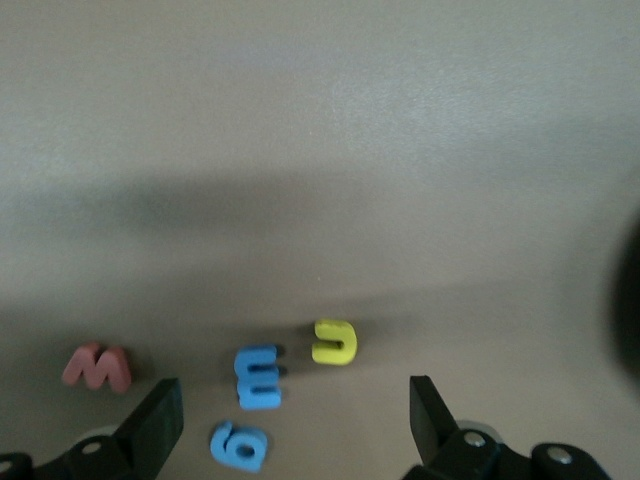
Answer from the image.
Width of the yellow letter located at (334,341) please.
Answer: 24 mm
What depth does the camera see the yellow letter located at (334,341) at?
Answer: 225 mm
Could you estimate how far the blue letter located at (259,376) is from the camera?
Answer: 218 mm
